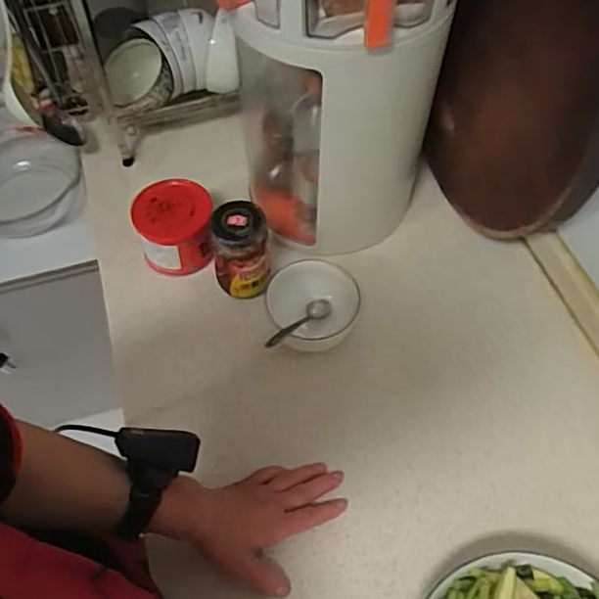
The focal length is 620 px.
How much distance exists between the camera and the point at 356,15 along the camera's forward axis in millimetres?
539

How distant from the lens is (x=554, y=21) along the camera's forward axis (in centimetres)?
58.6

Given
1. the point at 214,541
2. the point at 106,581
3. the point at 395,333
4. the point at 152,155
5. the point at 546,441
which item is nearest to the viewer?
the point at 106,581

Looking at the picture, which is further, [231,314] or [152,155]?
[152,155]

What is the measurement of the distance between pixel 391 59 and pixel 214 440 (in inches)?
16.93

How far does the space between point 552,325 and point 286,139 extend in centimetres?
39.6

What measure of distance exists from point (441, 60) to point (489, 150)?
14.0 cm

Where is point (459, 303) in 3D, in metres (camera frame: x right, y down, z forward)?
(0.202, 0.006, 0.789)

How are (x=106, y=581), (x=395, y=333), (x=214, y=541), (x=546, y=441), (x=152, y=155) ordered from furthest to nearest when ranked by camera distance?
1. (x=152, y=155)
2. (x=395, y=333)
3. (x=546, y=441)
4. (x=214, y=541)
5. (x=106, y=581)

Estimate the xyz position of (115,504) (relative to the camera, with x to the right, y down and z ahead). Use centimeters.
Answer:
(-15.0, 16.7, 50.9)

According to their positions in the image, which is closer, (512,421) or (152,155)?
(512,421)

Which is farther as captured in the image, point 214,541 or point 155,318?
point 155,318

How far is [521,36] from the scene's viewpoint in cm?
60.4

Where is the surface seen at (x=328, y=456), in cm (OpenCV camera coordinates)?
(3.1, 17.0, 67.6)

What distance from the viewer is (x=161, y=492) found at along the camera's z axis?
1.725 ft

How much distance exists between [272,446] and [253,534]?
119 millimetres

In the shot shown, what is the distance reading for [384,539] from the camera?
635 mm

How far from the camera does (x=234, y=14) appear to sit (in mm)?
564

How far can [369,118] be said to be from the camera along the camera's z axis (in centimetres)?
63.8

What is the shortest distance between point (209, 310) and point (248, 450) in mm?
177

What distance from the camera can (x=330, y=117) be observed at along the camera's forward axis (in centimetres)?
62.9

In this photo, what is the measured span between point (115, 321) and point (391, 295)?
1.107 ft

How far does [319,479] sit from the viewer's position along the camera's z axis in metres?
0.649
